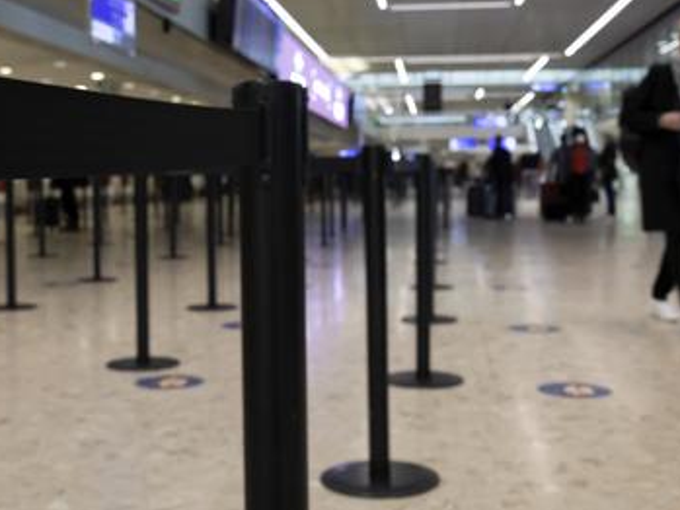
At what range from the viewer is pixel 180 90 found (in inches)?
815

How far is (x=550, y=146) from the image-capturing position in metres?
18.9

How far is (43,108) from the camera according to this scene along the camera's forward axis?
906 millimetres

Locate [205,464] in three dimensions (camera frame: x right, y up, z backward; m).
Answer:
(-0.35, -0.55, -2.62)

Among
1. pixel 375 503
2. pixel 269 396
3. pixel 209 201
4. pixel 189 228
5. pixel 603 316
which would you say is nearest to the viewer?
pixel 269 396

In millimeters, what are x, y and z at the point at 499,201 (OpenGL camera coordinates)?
(2790, 940, -17296)

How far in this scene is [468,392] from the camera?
3466 millimetres

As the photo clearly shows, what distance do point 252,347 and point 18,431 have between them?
1.94m

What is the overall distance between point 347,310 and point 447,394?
2.18 m

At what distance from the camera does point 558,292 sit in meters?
6.34

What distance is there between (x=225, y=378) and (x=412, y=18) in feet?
58.8

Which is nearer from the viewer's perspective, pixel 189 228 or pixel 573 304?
pixel 573 304

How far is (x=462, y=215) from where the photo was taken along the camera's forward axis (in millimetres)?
19858

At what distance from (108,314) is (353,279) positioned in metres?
2.29

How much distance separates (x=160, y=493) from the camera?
238cm

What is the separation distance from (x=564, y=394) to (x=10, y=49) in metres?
13.2

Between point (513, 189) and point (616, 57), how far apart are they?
1257cm

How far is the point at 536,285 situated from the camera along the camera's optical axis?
6.80 metres

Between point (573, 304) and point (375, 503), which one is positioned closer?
point (375, 503)

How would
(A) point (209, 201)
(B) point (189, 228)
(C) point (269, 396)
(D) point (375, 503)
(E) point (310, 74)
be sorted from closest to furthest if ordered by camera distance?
1. (C) point (269, 396)
2. (D) point (375, 503)
3. (A) point (209, 201)
4. (B) point (189, 228)
5. (E) point (310, 74)

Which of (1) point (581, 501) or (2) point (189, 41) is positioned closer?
(1) point (581, 501)

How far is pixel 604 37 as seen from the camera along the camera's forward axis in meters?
24.9

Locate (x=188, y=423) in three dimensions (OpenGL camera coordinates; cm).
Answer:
(-47, -52, -304)
